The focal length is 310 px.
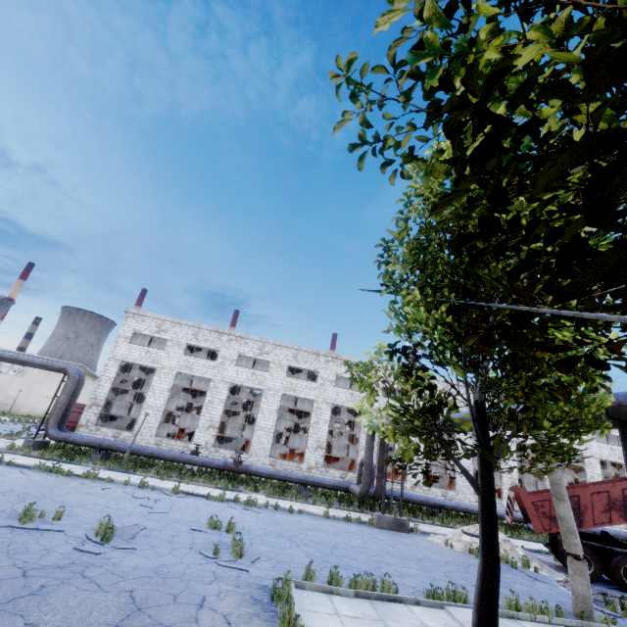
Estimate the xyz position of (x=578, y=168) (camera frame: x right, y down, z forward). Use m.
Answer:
(2.76, -1.51, 3.27)

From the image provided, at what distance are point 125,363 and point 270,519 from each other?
21.9 meters

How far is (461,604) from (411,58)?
11390 mm

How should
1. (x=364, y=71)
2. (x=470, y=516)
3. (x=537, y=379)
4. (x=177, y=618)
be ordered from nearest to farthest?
(x=364, y=71)
(x=537, y=379)
(x=177, y=618)
(x=470, y=516)

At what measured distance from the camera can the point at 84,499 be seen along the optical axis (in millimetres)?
11492

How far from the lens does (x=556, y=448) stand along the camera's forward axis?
4648 millimetres

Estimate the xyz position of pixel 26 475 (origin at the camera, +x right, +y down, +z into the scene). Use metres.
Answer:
(-12.10, 6.85, 13.24)

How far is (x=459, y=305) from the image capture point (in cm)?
445

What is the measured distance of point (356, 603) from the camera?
735 centimetres

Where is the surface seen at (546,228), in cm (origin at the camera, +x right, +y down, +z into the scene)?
(165, -60, 222)

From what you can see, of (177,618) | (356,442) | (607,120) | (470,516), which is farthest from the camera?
(356,442)

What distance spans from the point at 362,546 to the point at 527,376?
11612 mm

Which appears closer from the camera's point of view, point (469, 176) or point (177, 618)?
point (469, 176)

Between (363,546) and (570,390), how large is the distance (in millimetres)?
11676

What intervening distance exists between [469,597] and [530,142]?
1191cm

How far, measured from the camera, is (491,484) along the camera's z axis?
15.0ft

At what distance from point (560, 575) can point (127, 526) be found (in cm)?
1681

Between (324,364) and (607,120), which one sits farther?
(324,364)

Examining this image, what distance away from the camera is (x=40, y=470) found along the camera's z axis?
14.3 metres

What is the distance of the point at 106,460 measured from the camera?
2039 cm

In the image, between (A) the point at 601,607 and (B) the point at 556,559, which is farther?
(B) the point at 556,559

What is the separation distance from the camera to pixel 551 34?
1605 mm

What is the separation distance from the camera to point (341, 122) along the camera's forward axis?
2994 mm
